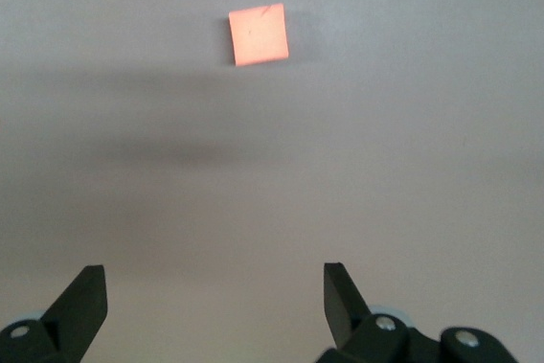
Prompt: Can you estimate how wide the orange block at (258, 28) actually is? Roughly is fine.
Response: Just about 6 cm.

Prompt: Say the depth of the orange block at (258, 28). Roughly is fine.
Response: The orange block at (258, 28) sits about 43 cm away.

